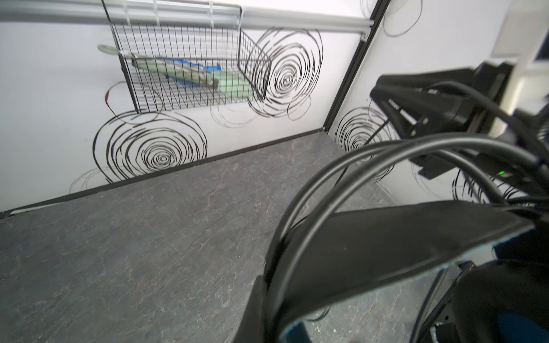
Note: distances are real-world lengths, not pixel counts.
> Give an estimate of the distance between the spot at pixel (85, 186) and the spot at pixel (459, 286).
roughly 82.3 centimetres
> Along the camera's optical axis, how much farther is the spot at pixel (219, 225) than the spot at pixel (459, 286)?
roughly 41.2 centimetres
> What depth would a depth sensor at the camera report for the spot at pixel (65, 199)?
roughly 54.0 centimetres
